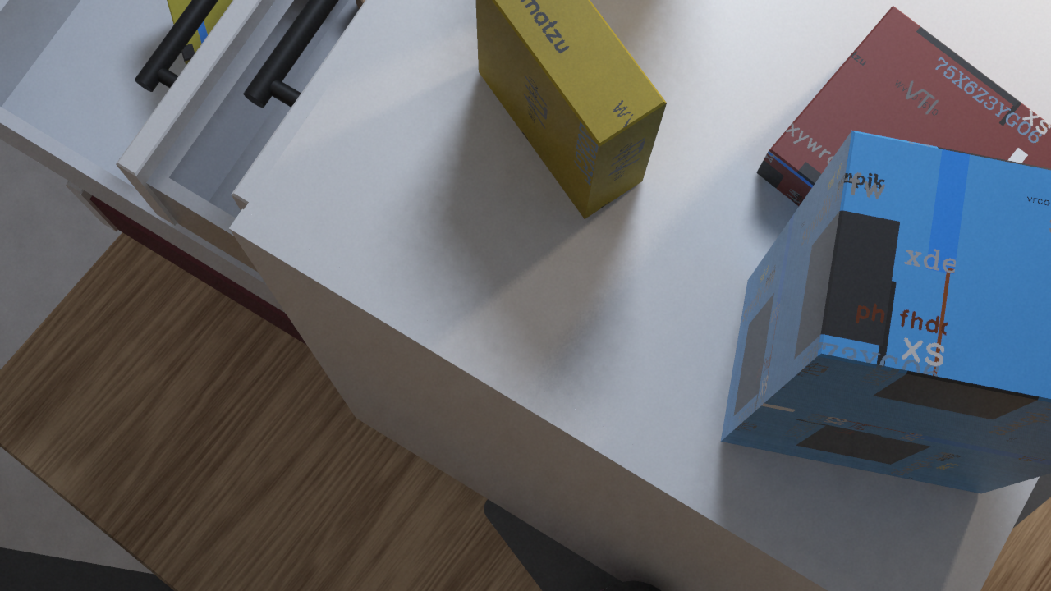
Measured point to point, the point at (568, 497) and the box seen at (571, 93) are 11.9 inches apart.
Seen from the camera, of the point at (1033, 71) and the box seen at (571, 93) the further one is the point at (1033, 71).
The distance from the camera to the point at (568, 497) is 28.7 inches.
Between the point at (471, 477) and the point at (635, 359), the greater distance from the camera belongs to the point at (471, 477).
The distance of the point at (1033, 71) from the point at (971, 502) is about 7.1 inches.
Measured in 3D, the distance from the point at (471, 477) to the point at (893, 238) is 23.4 inches.
